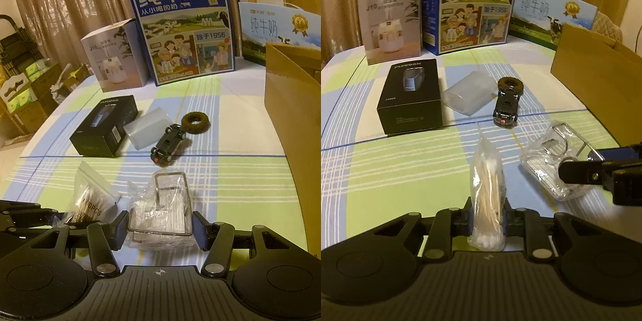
farther-by the spot at pixel (581, 92) vs the spot at pixel (464, 158)	9.2 centimeters
distance between the cotton-swab bag near (488, 198) and the spot at pixel (446, 65)	31.0 centimeters
the spot at pixel (511, 23) depth beyond the cotton-swab bag near (488, 198)	35.8 centimeters
direct distance the spot at pixel (511, 23)–the spot at pixel (464, 158)	54.7 centimeters
